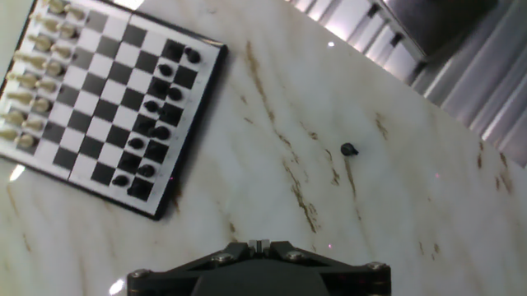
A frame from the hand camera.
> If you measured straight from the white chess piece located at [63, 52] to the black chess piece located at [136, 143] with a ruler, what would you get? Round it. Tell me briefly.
5 in or so.
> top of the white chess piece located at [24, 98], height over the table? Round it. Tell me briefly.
It reaches 1 in.
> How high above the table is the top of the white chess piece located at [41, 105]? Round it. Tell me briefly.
It reaches 1 in.
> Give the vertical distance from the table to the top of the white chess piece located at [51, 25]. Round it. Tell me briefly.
It reaches 1 in.
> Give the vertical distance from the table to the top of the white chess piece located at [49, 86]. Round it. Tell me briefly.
Its top is 1 in up.
